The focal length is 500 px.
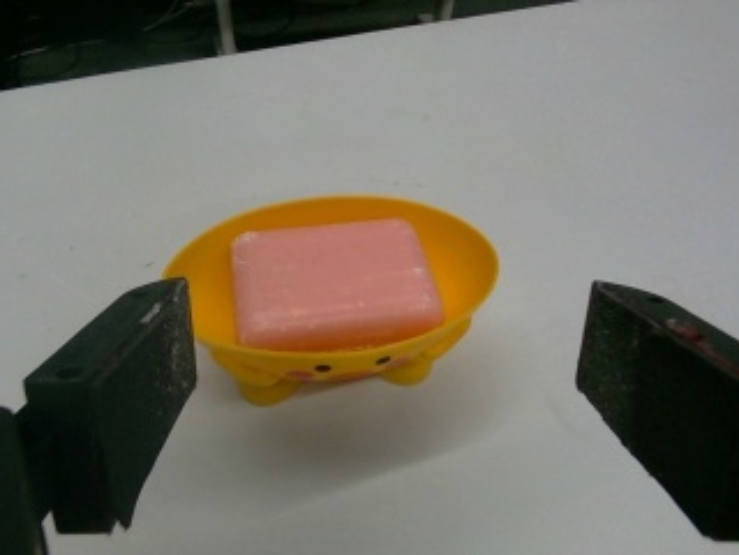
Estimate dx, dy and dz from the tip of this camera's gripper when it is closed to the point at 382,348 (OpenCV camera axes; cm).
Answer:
(0.2, 1.6, 5.5)

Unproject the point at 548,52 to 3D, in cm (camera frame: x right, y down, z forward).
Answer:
(14.5, -18.4, 41.6)

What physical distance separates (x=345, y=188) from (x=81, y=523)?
0.249 metres

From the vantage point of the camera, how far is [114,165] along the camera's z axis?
29.3 centimetres

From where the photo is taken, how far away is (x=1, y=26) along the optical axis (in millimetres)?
1299

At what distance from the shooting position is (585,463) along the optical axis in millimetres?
210

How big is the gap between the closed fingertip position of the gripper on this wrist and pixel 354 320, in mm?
65

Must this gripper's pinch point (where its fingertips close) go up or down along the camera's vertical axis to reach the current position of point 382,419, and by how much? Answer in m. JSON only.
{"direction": "down", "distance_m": 0.053}

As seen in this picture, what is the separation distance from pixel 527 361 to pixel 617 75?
0.284 meters

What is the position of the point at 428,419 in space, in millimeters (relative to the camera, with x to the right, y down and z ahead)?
(25, 60, 215)

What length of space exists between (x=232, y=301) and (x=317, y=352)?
3.7 cm

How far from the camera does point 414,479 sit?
0.653ft

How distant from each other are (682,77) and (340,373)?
39.4 cm

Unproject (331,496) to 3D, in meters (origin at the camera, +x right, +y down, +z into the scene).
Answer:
(-0.015, 0.084, 0.193)

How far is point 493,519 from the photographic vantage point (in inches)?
7.61

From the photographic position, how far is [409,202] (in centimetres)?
21.3

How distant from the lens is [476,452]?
0.208 metres

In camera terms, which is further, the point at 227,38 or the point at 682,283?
the point at 227,38

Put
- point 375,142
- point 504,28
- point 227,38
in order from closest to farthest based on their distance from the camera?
1. point 375,142
2. point 504,28
3. point 227,38

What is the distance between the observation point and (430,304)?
18.4 centimetres

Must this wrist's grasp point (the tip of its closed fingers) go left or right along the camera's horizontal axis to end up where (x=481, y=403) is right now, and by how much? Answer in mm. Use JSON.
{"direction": "right", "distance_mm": 46}

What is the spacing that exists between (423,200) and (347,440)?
0.150 m

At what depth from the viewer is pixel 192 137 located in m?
0.315

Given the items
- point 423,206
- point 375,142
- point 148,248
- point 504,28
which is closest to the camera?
point 423,206

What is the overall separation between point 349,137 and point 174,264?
17.6 centimetres

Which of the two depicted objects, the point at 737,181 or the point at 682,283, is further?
the point at 737,181

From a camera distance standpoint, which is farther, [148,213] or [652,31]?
[652,31]
